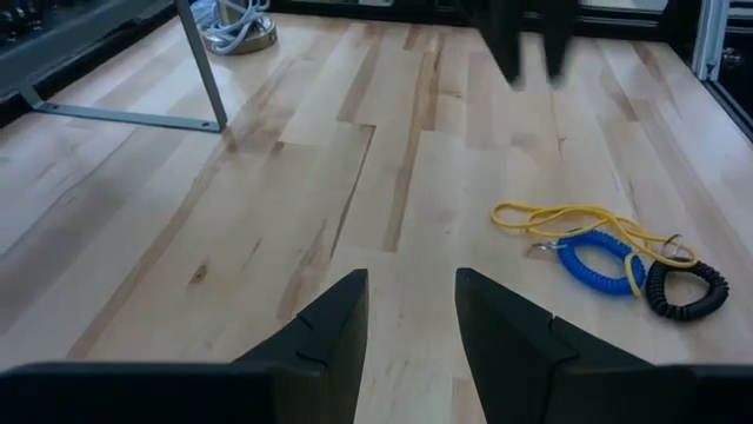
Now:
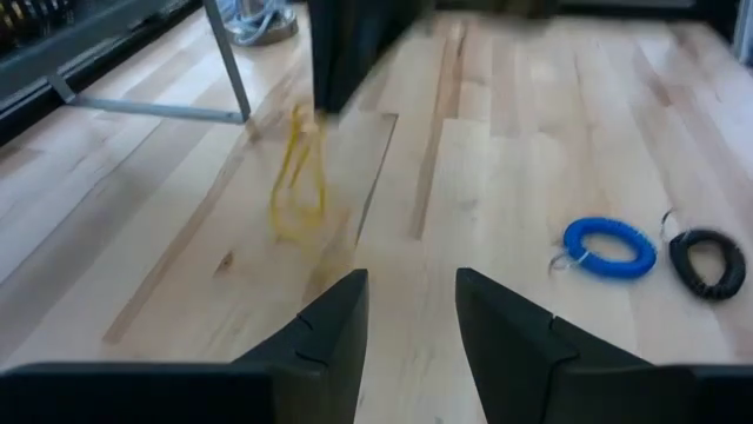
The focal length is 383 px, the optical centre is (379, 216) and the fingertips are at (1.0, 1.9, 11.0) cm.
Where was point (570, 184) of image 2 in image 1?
[541, 197]
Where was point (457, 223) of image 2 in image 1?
[432, 235]
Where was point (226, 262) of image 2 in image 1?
[199, 274]
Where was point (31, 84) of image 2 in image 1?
[1, 89]
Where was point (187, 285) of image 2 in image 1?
[159, 297]
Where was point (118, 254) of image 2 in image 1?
[88, 265]
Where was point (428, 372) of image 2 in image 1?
[402, 380]
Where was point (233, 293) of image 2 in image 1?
[207, 305]
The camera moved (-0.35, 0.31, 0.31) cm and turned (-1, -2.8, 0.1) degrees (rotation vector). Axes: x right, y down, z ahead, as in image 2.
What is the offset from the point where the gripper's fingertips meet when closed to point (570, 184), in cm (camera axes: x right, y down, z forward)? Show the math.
Same point in image 1: (541, 197)
Lens distortion: small
Without the rotation = (541, 197) rotated by (1, 2.8, -0.1) degrees = (564, 189)
Parallax in x = 564 - 570 = -6 px, too small to triangulate
Depth ≈ 30.2 cm
Right of the camera = (x - centre x) * depth / focal length = (570 - 379) * 30.2 / 383 = 15.1 cm
Down from the camera = (y - centre y) * depth / focal length = (184 - 216) * 30.2 / 383 = -2.5 cm
Offset = (right, down, depth) - fingertips = (15.1, -2.5, 30.2) - (1.0, 1.9, 11.0) = (14.1, -4.4, 19.2) cm
Between the fingers? no
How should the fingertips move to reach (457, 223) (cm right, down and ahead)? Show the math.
Same point in image 1: (432, 235)
Lens distortion: small
Without the rotation = (432, 235) rotated by (1, 2.8, -0.1) degrees = (451, 228)
Parallax in x = 451 - 457 = -6 px, too small to triangulate
Depth ≈ 27.8 cm
Right of the camera = (x - centre x) * depth / focal length = (457 - 379) * 27.8 / 383 = 5.7 cm
Down from the camera = (y - centre y) * depth / focal length = (223 - 216) * 27.8 / 383 = 0.5 cm
Offset = (right, down, depth) - fingertips = (5.7, 0.5, 27.8) - (1.0, 1.9, 11.0) = (4.7, -1.4, 16.8) cm
Between the fingers? no
